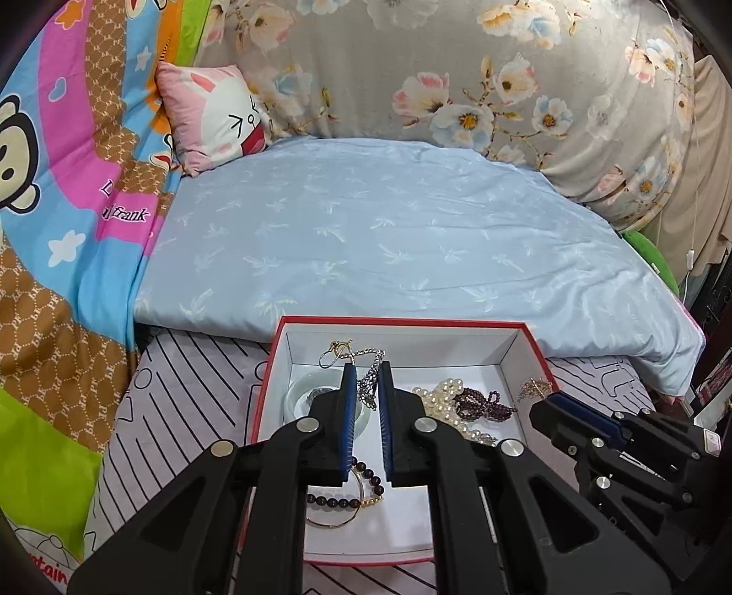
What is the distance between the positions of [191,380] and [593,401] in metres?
0.443

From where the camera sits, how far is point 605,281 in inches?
15.70

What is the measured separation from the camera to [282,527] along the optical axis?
4.1cm

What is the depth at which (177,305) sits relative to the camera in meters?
0.251

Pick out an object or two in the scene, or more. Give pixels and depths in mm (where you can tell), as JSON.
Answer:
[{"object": "dark beaded bracelet", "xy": [346, 501]}, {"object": "red box", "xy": [533, 341], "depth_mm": 226}, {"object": "silver chain", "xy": [366, 393]}, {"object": "gold clasp", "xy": [338, 351]}]

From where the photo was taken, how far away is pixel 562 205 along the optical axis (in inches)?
29.09

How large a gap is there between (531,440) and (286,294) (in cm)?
28.2

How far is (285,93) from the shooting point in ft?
2.350

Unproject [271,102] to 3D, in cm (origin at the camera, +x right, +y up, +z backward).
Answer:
(-31.4, 65.0, -73.8)

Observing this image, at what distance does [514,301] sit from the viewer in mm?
311

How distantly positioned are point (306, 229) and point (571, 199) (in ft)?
3.398

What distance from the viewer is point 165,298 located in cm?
25.5

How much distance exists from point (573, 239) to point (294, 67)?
0.931 m

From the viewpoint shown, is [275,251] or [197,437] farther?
[275,251]

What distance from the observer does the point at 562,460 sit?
6.13 inches

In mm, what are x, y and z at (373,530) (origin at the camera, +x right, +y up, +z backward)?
(5, -169, -152)

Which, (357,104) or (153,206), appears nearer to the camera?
(153,206)

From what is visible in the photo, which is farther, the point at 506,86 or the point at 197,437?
the point at 506,86
